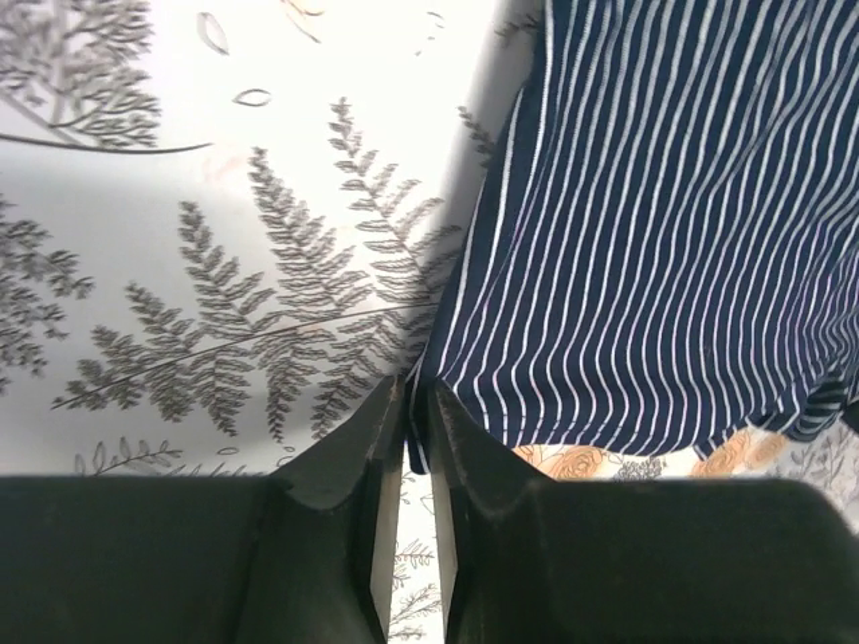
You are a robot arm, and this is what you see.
| sideways move to the striped cloth at (651,298) (cm) | 8 right |
